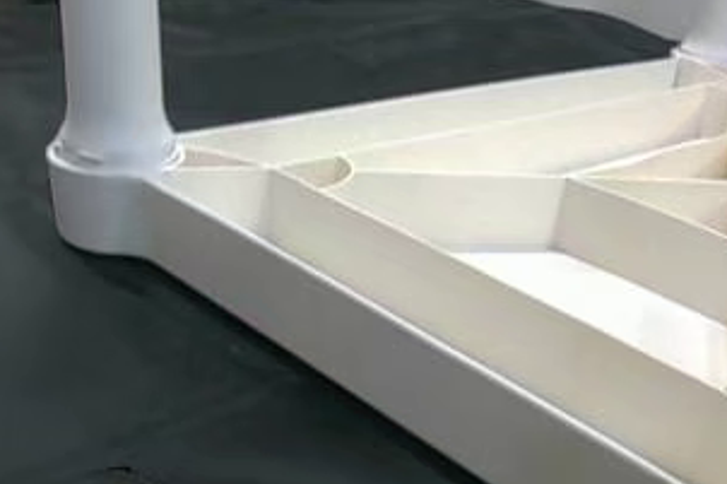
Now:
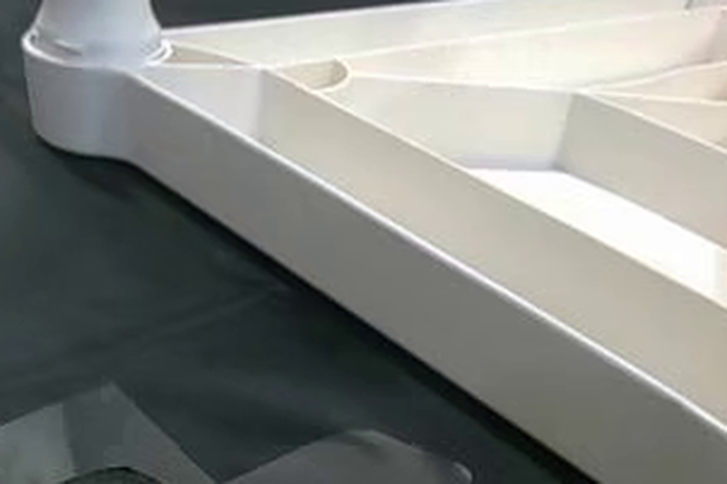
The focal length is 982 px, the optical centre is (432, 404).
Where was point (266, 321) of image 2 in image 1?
[279, 410]
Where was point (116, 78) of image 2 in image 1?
[134, 184]
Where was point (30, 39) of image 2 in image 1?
[54, 150]
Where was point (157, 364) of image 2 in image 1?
[179, 455]
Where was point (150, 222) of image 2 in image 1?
[169, 318]
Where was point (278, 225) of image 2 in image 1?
[288, 318]
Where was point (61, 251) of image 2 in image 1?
[87, 349]
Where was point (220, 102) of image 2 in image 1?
[232, 202]
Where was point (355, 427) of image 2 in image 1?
out of view
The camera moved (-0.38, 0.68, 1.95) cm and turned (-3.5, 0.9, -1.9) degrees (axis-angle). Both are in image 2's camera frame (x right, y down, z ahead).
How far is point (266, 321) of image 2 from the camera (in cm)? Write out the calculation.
Match in image 1: (279, 410)
Lens distortion: small
Corrected for the turn = (279, 410) rotated by (3.5, -0.9, 1.9) degrees = (264, 345)
Parallax in y = 345 - 321 = 24 px
Pixels from centre = 345 - 404 = -59 px
Depth = (focal length · move down - pixels from centre · move ahead) / parallax = (982 · 0.68 - (-59) · 1.95) / 24 = (667.76 - (-115.05)) / 24 = 782.81 / 24 = 32.6 cm
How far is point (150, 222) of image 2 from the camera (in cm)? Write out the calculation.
Match in image 1: (169, 318)
Lens distortion: small
Corrected for the turn = (169, 318) rotated by (3.5, -0.9, 1.9) degrees = (154, 248)
Parallax in y = 248 - 222 = 26 px
Pixels from centre = 248 - 404 = -156 px
Depth = (focal length · move down - pixels from centre · move ahead) / parallax = (982 · 0.68 - (-156) · 1.95) / 26 = (667.76 - (-304.2)) / 26 = 971.96 / 26 = 37.4 cm
